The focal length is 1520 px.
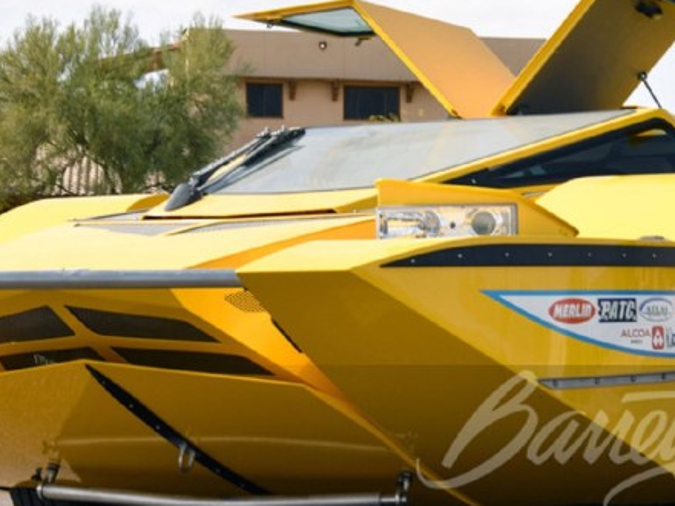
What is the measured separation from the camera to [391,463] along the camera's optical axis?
15.1 feet

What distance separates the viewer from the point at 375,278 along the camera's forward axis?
3939mm

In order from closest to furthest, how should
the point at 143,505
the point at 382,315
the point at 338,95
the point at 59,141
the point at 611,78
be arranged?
the point at 382,315, the point at 143,505, the point at 611,78, the point at 59,141, the point at 338,95

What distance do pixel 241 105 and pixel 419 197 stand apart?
133 feet

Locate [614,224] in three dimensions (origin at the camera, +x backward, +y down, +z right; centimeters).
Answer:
(-480, -9, 88)

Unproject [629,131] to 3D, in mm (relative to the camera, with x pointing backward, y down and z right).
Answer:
(-5773, -466, 1117)

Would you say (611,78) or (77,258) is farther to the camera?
(611,78)

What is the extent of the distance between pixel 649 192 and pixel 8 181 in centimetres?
3850

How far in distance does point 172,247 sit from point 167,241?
111 mm

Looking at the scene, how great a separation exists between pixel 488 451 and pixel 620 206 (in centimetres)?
96

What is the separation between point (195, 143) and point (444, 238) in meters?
39.9

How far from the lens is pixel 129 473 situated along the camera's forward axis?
200 inches

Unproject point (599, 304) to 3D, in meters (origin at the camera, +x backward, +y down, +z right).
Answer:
(-4.39, 0.15, 0.76)

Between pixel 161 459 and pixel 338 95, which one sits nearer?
pixel 161 459

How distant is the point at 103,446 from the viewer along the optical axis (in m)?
4.95

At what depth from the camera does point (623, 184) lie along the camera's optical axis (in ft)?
16.3

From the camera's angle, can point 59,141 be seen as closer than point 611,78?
No

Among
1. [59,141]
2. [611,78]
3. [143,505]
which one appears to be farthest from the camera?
[59,141]

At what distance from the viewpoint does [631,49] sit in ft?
23.7

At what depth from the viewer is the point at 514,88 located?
6.90 meters

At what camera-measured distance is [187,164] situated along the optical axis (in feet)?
142

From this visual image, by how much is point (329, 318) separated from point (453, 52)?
3735 millimetres

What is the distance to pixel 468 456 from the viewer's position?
451 centimetres
